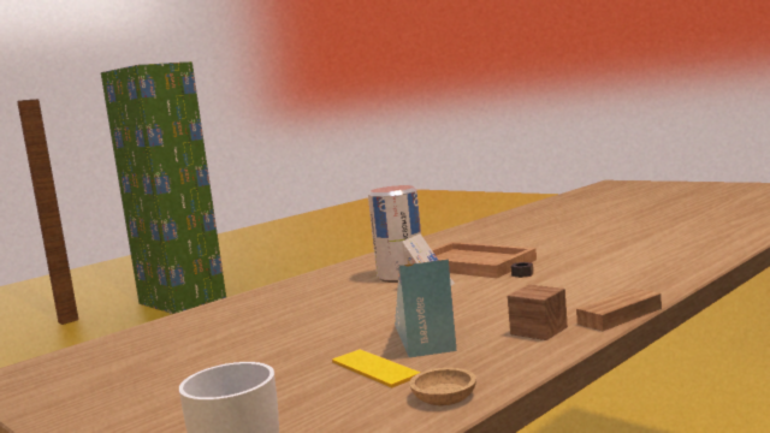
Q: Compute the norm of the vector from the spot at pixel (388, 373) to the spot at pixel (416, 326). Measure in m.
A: 0.060
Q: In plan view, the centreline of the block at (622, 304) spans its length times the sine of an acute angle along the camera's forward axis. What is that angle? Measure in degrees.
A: 34
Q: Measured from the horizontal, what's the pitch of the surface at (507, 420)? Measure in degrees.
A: 90
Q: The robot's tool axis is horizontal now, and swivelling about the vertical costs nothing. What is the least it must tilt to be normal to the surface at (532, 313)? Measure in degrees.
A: 0
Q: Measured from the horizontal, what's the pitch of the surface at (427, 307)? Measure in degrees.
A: 90
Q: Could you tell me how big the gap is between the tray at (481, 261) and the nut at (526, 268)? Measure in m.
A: 0.008
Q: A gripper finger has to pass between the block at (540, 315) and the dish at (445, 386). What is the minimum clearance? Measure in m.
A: 0.123
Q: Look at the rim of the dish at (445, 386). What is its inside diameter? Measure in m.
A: 0.047
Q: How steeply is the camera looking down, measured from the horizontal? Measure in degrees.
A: 10
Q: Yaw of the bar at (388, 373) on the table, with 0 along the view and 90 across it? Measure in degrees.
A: 36
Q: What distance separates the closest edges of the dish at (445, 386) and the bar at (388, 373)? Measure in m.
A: 0.022
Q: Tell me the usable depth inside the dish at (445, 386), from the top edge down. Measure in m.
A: 0.011
